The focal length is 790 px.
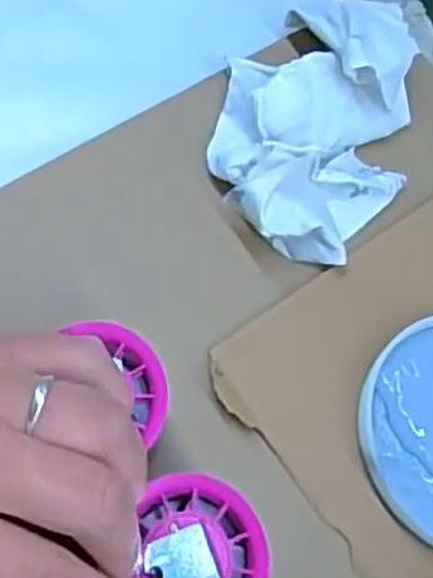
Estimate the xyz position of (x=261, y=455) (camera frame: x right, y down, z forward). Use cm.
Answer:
(1.9, 7.0, 36.1)

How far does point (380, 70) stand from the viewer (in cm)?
38.9

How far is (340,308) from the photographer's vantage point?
1.263ft

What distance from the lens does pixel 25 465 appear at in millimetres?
235

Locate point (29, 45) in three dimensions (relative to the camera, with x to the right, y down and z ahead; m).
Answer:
(-0.106, -0.137, 0.425)

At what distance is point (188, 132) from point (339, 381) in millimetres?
145

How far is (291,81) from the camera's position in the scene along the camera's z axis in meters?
0.387

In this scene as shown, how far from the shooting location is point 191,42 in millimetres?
426

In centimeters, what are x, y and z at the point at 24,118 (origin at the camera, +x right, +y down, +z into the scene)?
(-10.2, -9.0, 40.6)

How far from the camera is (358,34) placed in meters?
0.383

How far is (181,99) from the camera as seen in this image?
1.355ft

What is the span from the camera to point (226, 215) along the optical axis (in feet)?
1.293

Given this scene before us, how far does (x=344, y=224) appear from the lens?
0.404 m
